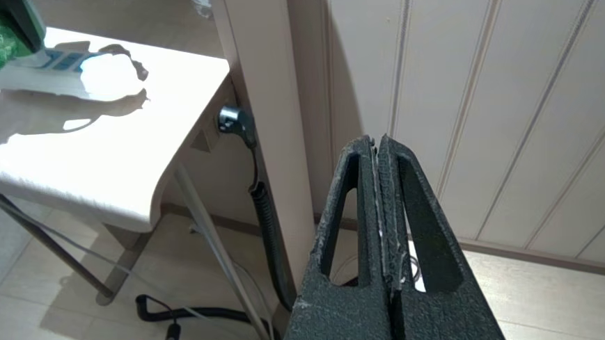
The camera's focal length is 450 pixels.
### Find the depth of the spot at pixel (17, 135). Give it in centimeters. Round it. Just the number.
51

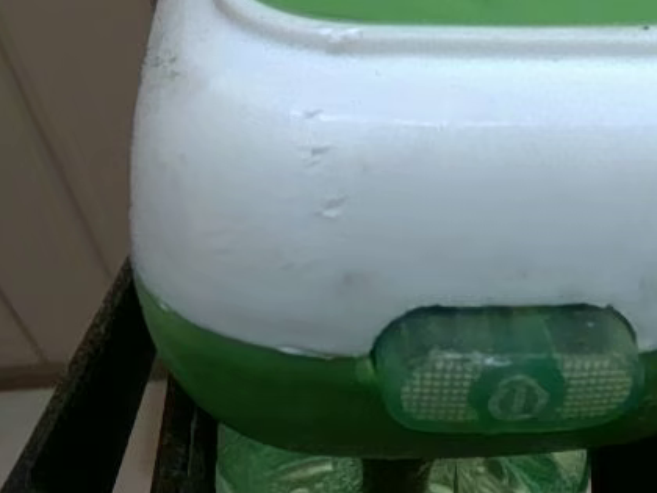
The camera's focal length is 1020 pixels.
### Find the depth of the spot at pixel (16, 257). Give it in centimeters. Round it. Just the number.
107

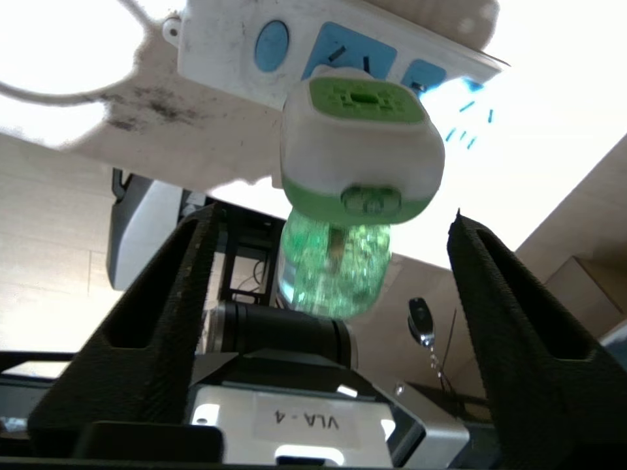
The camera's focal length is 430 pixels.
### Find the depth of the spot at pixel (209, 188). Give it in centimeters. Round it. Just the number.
26

